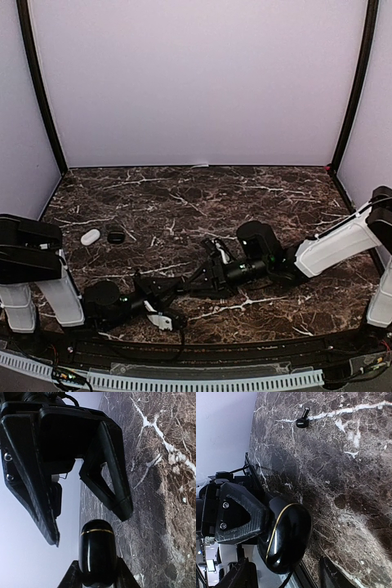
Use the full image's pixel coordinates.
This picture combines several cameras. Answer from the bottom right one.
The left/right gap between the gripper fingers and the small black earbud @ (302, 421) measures 1.0 inches to the right.
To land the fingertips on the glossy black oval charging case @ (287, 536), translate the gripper 0.1 inches to the right, 1.1 inches up and 0.0 inches forward.
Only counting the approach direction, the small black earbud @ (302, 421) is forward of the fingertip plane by 5.7 inches.
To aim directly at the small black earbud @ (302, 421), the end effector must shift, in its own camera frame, up.
